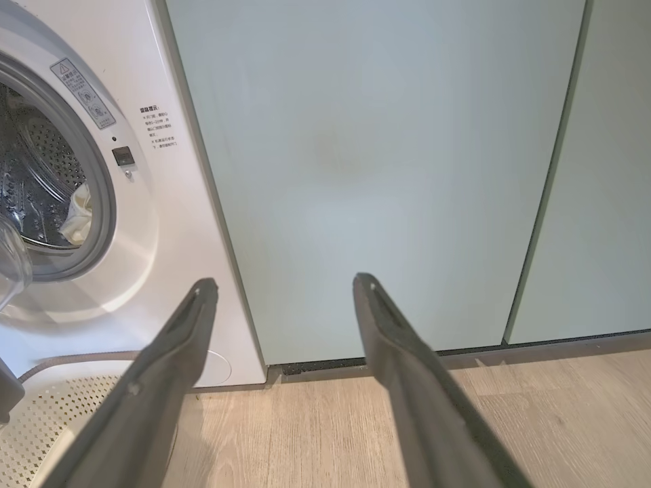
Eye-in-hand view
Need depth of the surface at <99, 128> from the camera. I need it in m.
0.362 m
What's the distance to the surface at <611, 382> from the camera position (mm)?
622 mm
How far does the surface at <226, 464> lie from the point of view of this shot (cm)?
51.7 cm
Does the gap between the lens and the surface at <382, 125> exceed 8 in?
yep
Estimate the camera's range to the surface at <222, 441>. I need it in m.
0.550 m
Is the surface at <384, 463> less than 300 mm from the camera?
nope
